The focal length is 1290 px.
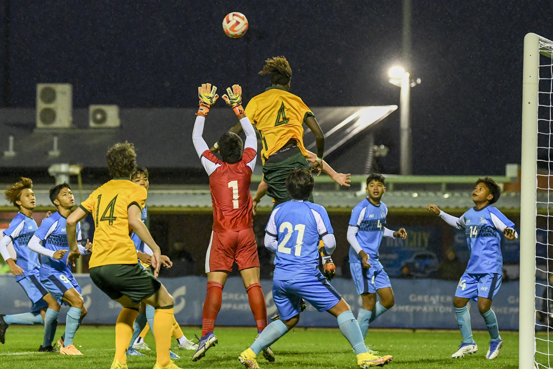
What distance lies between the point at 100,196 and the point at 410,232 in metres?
28.8

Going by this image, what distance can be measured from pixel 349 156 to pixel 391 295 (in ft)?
123

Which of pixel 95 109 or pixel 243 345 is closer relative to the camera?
pixel 243 345

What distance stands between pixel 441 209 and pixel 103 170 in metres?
22.8

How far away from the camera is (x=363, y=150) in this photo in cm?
5575

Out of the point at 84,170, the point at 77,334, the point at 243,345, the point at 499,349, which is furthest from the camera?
the point at 84,170

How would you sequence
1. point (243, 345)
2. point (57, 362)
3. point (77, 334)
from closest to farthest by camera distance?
1. point (57, 362)
2. point (243, 345)
3. point (77, 334)

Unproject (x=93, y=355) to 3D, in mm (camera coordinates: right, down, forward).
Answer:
(-2310, 2160, 16344)

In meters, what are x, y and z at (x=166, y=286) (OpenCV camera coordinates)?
(-2.59, 2.41, 30.58)

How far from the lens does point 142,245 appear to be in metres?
17.9

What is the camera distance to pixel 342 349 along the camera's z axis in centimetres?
1962

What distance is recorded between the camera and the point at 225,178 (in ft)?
45.9

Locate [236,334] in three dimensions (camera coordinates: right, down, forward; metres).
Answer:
(-0.86, 3.25, 28.05)

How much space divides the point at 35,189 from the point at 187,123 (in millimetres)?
16092

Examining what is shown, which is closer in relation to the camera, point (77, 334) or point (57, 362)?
point (57, 362)

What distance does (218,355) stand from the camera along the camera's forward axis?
16.0 meters

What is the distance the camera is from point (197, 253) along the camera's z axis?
41.7 meters

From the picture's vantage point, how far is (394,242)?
129 feet

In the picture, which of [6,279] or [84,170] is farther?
[84,170]

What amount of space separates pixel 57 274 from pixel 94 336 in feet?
27.7

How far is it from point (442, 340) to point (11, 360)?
1216cm

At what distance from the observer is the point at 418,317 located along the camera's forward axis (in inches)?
1191

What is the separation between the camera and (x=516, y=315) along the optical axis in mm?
29984
